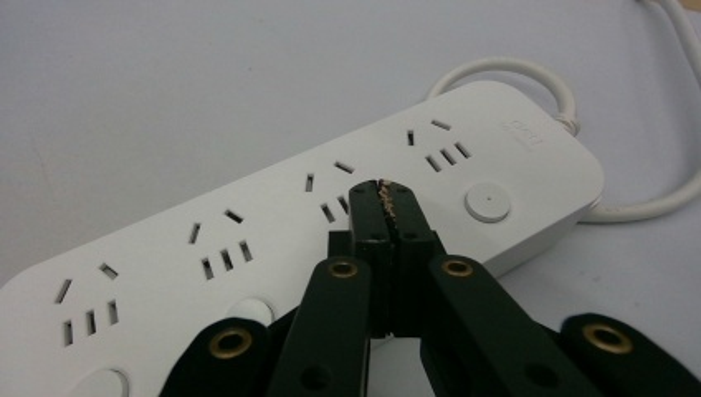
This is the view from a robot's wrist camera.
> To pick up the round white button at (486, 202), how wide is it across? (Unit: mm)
Approximately 14 mm.
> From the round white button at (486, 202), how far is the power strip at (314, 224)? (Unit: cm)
My estimate is 5.7 cm.
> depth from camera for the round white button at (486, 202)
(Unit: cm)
Estimated at 11.7 cm.
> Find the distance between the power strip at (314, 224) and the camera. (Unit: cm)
Around 11.8 cm.
